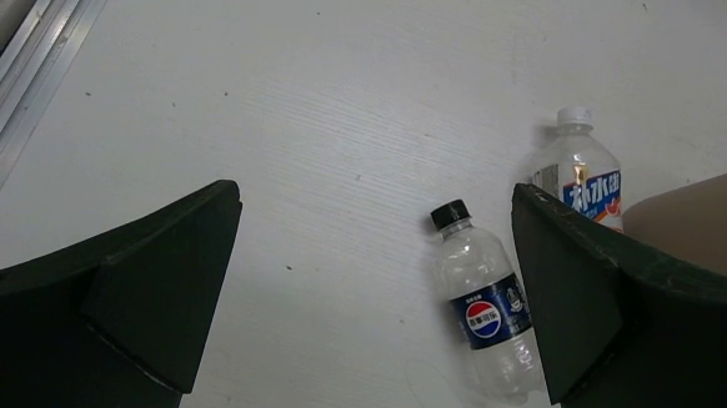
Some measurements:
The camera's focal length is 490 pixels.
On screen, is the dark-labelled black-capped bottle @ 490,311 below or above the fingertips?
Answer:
below
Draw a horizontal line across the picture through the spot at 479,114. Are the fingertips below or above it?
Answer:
below
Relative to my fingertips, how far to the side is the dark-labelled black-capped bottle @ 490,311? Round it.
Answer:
3 in right
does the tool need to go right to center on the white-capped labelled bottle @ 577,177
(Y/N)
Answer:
Y
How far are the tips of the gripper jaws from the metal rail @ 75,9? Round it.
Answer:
about 16 in
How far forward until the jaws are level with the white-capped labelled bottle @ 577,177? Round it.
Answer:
about 6 in
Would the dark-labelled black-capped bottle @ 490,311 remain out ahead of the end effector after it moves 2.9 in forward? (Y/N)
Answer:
N
